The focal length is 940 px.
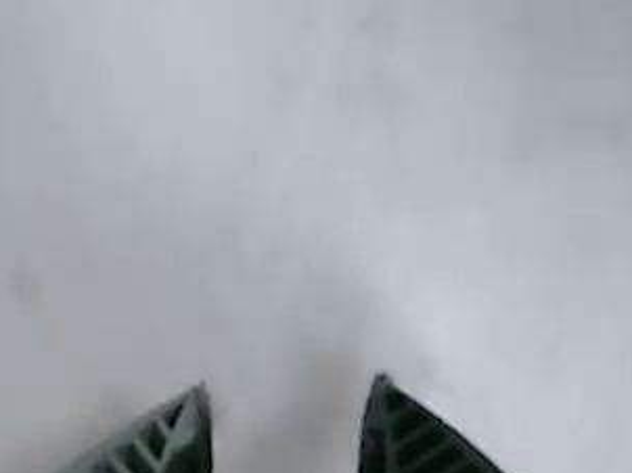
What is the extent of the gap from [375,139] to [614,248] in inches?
1.50

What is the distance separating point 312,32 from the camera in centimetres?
14.7

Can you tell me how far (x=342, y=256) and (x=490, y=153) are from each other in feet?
0.088

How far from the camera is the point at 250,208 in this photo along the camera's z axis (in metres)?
0.148

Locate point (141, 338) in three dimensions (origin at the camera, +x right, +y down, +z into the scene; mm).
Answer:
(-28, 16, 150)

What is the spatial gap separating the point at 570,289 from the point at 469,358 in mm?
18

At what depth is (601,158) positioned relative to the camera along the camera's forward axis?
0.458ft

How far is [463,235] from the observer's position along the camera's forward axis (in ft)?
0.467

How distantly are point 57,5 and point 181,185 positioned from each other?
37mm

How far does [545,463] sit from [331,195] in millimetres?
50

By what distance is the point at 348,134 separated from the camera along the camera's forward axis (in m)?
0.146

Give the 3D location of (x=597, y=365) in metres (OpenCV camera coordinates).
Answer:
(0.040, 0.019, 0.139)

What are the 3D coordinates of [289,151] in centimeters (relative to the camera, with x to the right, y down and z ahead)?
(-0.4, -1.3, 14.7)

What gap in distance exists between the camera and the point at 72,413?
0.151 m

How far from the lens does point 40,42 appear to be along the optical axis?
0.508ft

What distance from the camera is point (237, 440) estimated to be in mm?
147

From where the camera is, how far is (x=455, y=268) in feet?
0.467
